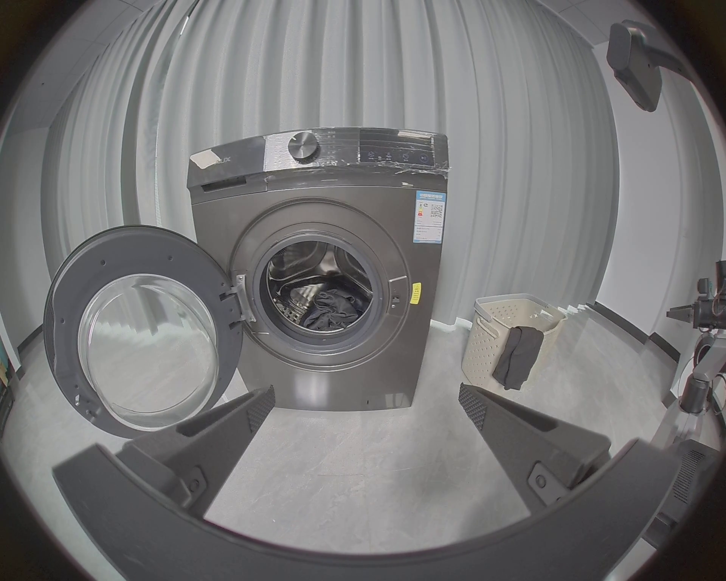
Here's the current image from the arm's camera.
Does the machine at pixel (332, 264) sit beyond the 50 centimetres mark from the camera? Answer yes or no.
Yes
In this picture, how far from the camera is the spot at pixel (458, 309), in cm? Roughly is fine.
112 centimetres
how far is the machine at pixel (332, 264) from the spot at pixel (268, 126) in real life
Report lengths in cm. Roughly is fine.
74 centimetres
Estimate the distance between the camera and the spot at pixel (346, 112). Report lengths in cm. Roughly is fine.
67 centimetres
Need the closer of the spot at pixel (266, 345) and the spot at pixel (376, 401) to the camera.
The spot at pixel (266, 345)
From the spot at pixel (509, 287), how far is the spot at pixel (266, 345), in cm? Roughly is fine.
136 centimetres
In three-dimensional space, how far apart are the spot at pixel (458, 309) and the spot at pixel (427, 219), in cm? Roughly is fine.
90 centimetres
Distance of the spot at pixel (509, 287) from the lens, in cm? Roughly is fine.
109 centimetres
